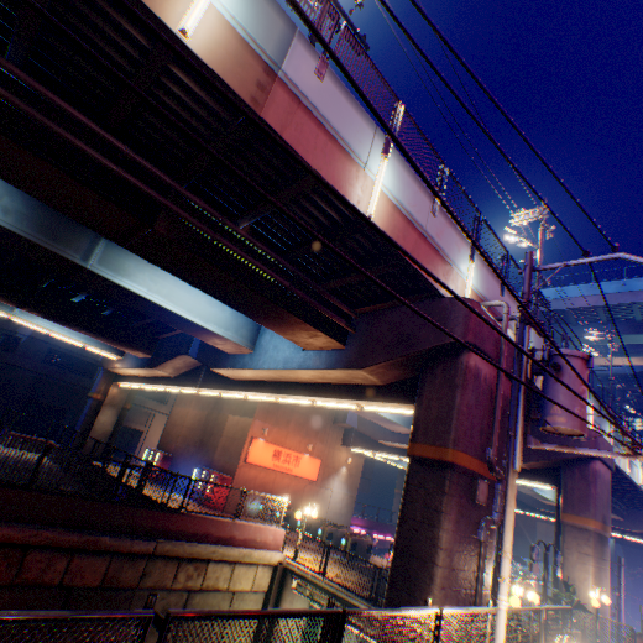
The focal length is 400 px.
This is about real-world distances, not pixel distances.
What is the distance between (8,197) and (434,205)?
1270 centimetres

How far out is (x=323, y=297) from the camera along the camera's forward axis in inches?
515

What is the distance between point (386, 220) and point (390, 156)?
5.81 ft

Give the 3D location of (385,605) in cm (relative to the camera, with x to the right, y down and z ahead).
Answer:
(155, 692, 967)

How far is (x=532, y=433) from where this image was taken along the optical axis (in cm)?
2144

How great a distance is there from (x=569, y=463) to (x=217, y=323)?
18.7 meters

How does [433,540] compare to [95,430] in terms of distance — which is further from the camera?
[95,430]

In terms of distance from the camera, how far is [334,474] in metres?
31.1

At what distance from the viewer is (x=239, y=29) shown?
23.5 ft

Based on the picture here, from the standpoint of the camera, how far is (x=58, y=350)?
39709 millimetres

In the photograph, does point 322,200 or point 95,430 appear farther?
point 95,430

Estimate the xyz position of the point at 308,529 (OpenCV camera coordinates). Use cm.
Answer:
(-75, 1216, 2311)

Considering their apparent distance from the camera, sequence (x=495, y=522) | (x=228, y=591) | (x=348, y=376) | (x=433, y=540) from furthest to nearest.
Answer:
(x=228, y=591) > (x=348, y=376) > (x=495, y=522) > (x=433, y=540)

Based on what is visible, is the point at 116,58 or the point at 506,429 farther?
the point at 506,429

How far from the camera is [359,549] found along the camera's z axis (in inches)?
823

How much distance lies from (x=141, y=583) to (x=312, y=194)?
13.4m

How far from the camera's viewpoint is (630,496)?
36.2m

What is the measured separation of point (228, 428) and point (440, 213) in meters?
21.6

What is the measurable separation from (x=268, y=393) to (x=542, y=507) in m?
44.6

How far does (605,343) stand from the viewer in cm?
4001

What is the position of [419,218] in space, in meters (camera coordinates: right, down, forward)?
(2.74, -2.88, 11.05)

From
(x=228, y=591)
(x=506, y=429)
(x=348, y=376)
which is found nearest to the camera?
(x=506, y=429)

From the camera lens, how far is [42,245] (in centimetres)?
1224
